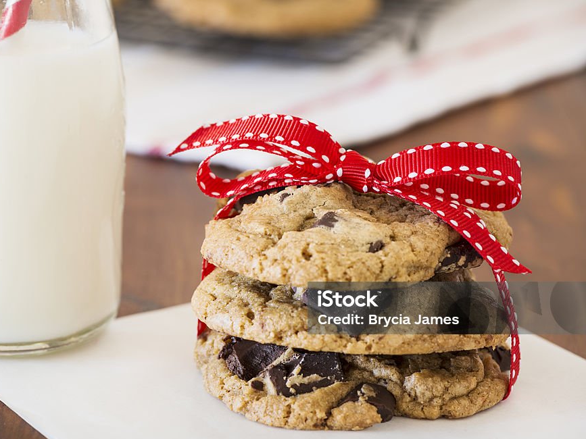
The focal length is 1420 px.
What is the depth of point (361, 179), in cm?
37.5
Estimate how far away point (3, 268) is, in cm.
38.9
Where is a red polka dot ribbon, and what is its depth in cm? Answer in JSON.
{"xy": [391, 175], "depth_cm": 36.8}
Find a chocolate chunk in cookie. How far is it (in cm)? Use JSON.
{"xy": [305, 373], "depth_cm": 35.7}
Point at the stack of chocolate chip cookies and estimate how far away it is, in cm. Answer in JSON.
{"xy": [336, 363], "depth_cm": 35.7}
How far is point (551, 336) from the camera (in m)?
0.422
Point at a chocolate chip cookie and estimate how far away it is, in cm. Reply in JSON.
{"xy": [345, 383], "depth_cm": 35.9}
